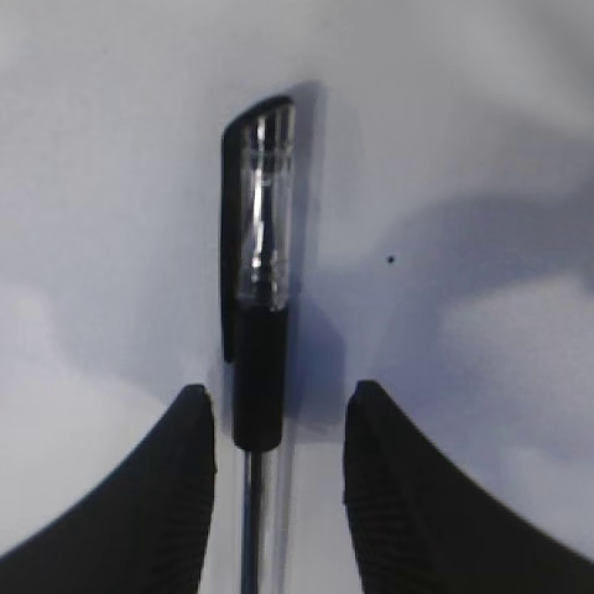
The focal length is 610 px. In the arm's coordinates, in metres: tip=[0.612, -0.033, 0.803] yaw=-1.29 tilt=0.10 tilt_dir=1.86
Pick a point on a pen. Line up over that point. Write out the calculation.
Pen: pixel (258, 141)
Spot straight below the gripper: (275, 400)
Gap right in the picture ~ -0.003 m
Gap up in the picture ~ 0.051 m
Picture right, in the arm's axes = (cos(yaw), sin(yaw)) = (cos(-1.29), sin(-1.29)) = (0.277, -0.961)
Picture up, in the arm's axes = (-sin(yaw), cos(yaw)) = (0.961, 0.277)
Move = gap right * picture right + gap up * picture up = -0.003 * (0.277, -0.961) + 0.051 * (0.961, 0.277) = (0.048, 0.017) m
Target = tip + move = (0.612, -0.033) + (0.048, 0.017) = (0.660, -0.016) m
Length of the move = sqrt(0.048**2 + 0.017**2) = 0.051 m
Lined up already (within 0.02 m)? 0.051 >= 0.02, so no
